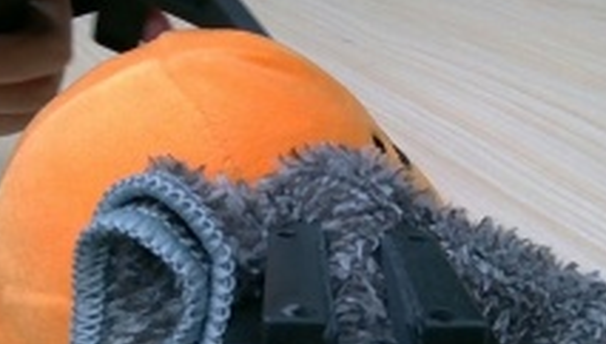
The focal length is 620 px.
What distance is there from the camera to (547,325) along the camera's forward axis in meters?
0.094

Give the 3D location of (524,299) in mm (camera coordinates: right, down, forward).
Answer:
(34, 20, 94)

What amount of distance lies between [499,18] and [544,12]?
0.109ft

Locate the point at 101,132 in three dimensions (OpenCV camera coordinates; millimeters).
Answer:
(-37, -7, 113)

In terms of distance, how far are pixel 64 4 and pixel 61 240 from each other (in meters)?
0.145

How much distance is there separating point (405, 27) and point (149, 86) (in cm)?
37.9

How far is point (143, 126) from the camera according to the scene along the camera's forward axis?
4.36 inches

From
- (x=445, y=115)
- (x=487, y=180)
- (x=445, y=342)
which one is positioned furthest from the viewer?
(x=445, y=115)

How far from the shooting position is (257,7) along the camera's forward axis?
1.765 ft

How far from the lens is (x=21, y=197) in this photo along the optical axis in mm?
112

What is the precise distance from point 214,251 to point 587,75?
35.2 centimetres

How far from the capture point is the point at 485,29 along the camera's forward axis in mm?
449

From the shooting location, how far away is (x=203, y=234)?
0.275 feet

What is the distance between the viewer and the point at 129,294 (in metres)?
0.089

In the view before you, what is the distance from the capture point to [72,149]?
11.3cm

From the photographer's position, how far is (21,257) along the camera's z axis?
4.15 inches

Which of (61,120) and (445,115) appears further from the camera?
(445,115)

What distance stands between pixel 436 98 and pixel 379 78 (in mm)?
45

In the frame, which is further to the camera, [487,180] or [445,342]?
[487,180]

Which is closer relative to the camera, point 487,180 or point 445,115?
point 487,180

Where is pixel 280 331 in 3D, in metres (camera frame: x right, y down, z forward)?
(-0.003, 0.018, 0.070)

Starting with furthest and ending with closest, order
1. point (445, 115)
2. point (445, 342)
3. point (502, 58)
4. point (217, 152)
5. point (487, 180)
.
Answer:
point (502, 58), point (445, 115), point (487, 180), point (217, 152), point (445, 342)

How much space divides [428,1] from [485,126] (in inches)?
7.83
